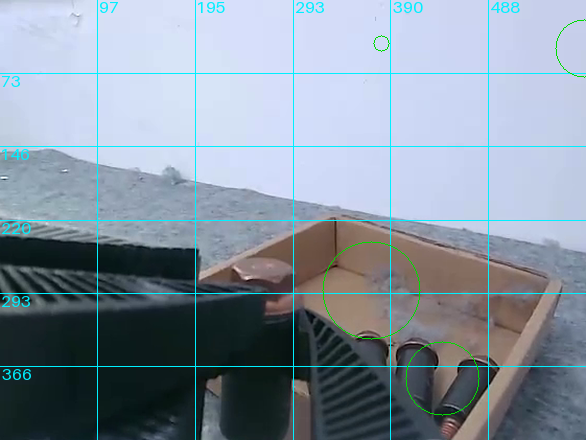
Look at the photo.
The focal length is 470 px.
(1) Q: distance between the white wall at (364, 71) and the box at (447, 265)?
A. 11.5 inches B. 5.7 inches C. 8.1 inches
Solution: C
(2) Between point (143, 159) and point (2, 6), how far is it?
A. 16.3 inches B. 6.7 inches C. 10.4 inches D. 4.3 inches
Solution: C
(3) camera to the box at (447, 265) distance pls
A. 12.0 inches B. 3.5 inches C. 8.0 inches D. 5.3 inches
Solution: A
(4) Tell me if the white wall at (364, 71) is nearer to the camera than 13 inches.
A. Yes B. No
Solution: B
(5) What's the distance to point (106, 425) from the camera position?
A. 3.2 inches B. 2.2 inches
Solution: A
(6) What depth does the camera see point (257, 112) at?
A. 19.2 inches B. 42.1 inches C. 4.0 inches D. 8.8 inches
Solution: A
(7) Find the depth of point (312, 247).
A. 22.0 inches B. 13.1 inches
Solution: B
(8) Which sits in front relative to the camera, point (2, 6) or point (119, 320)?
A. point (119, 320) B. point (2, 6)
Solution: A
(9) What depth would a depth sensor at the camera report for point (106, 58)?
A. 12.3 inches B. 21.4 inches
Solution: B
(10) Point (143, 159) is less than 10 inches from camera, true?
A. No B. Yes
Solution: A
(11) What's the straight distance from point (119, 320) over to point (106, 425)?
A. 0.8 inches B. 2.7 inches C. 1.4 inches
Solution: A
